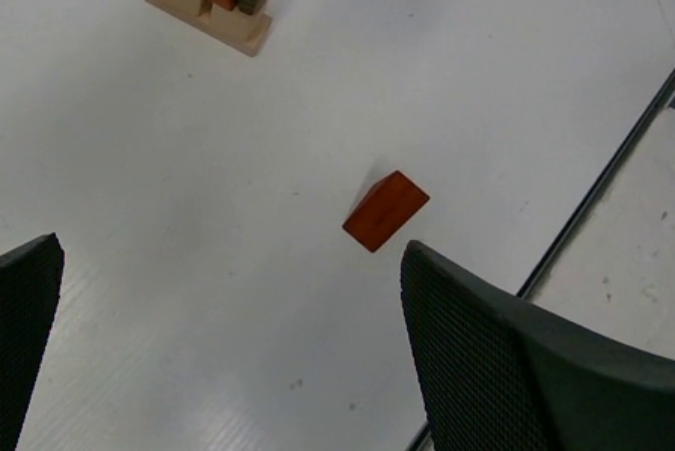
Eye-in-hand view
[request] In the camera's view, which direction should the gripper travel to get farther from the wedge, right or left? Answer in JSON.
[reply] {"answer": "left"}
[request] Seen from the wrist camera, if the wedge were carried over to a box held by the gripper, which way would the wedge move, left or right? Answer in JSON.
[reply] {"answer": "left"}
